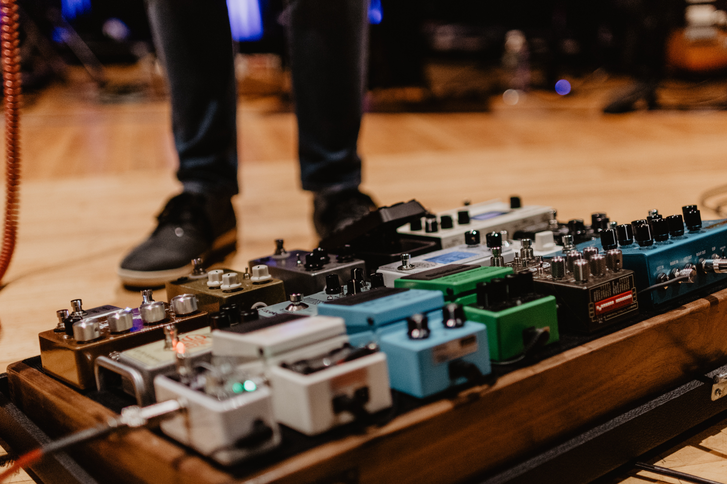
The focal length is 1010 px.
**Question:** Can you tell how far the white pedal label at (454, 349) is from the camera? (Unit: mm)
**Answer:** 681

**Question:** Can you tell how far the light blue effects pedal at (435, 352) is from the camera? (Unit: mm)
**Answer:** 674

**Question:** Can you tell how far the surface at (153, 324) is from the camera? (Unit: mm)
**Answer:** 781

